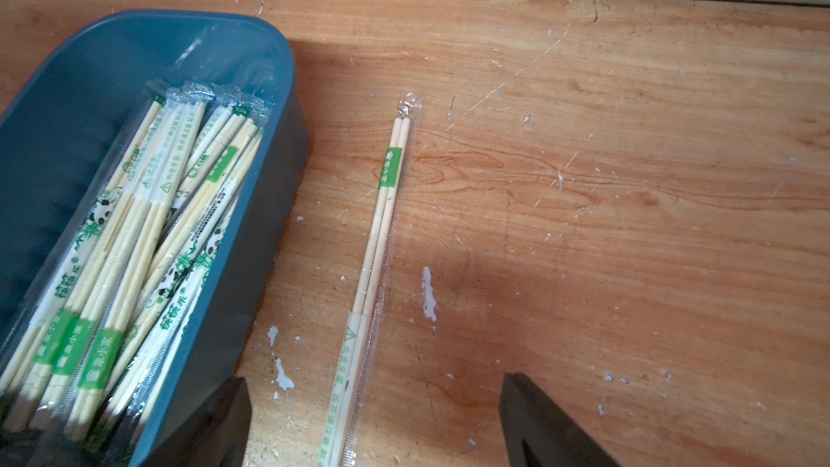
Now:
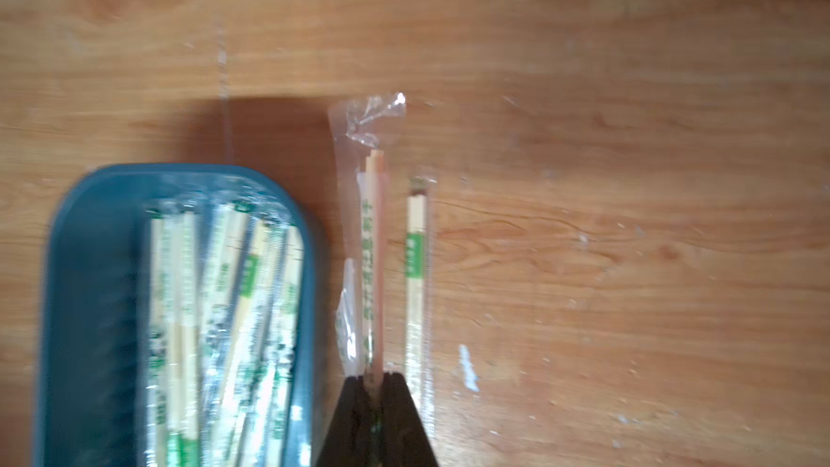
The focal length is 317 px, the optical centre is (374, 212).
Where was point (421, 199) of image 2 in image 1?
[405, 121]
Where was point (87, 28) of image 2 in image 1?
out of view
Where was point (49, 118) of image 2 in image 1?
hidden
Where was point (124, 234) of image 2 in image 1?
[115, 98]
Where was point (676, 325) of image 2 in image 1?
[660, 271]
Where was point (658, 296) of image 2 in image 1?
[639, 238]
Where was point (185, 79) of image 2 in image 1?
hidden
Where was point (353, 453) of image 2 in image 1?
on the gripper
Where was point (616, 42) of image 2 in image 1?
[589, 35]
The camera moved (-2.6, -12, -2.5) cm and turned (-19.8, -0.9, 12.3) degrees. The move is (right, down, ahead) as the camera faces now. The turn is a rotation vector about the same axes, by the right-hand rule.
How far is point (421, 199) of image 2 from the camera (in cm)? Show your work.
In image 1: (405, 121)
Lens distortion: small
Corrected for the turn = (405, 121) rotated by (19.8, 0.9, -12.3) degrees = (379, -23)
Parallax in y = -23 - 199 = -222 px
Pixels from centre = -23 - 212 = -235 px
Depth = (focal length * move down - pixels from centre * move ahead) / parallax = (317 * (-12) - (-235) * (-2.5)) / (-222) = (-3804 - 587.5) / (-222) = -4391.5 / (-222) = 19.8 cm
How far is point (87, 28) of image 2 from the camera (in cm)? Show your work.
In image 1: out of view, so can't triangulate
Depth by eye: about 27.1 cm
